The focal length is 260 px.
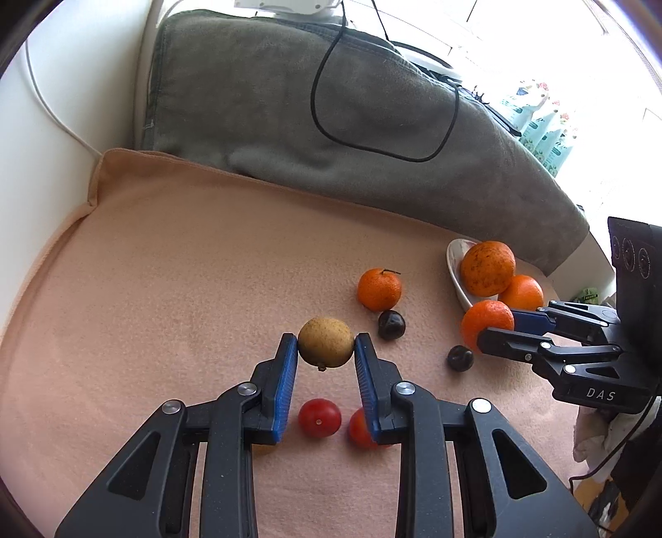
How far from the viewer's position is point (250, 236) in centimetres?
22.0

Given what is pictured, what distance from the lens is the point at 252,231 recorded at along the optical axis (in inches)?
8.85

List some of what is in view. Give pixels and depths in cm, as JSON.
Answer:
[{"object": "tan round fruit", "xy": [325, 342], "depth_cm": 11.2}]

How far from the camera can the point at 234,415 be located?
0.065 metres

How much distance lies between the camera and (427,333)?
0.701ft

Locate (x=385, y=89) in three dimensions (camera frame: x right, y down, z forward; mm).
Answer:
(57, -179, 192)

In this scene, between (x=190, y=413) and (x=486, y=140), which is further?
(x=486, y=140)

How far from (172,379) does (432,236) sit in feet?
1.074

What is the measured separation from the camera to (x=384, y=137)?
0.237 meters

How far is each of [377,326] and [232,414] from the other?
0.505 feet

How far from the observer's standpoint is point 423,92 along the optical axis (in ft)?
0.655

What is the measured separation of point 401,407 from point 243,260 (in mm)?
167

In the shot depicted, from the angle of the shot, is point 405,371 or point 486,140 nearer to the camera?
point 405,371

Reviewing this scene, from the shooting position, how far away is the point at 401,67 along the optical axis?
0.578 ft

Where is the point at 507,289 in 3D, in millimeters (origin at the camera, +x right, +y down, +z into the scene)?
(216, 17, 246)

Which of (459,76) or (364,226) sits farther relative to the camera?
(459,76)

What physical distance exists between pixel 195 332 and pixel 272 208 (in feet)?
0.513

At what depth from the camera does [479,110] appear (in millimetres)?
218
